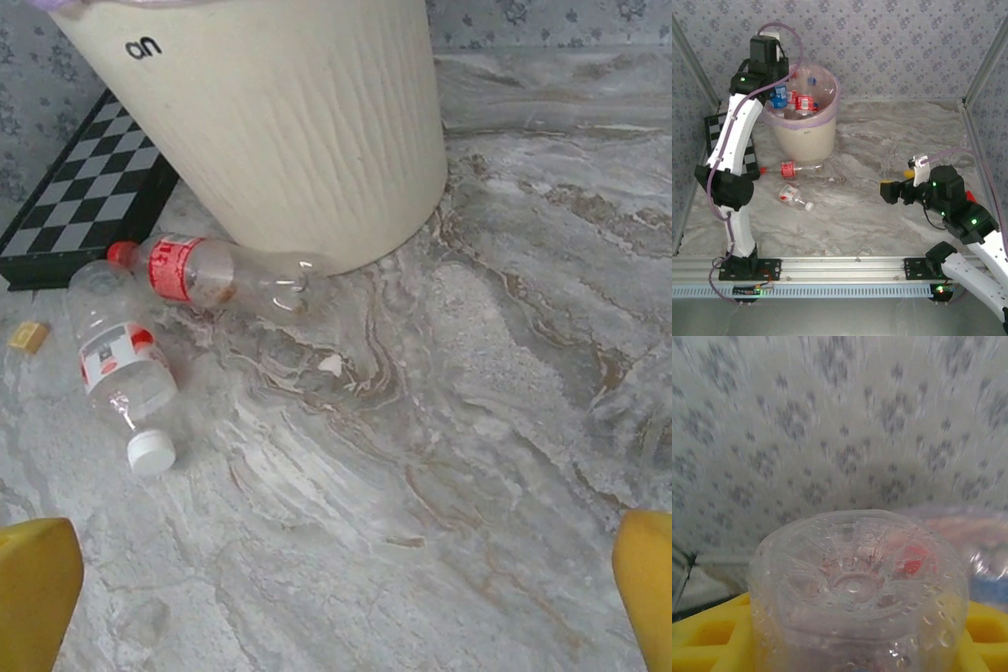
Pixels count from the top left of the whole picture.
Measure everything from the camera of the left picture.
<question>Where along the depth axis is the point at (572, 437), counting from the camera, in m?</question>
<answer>0.338 m</answer>
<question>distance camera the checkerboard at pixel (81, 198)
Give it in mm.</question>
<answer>635 mm</answer>
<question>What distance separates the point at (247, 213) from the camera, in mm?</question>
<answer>426 mm</answer>
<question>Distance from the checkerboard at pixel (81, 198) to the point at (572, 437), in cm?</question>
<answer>57.8 cm</answer>
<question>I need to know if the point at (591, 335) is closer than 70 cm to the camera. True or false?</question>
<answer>True</answer>
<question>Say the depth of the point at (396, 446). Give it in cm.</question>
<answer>37.4 cm</answer>
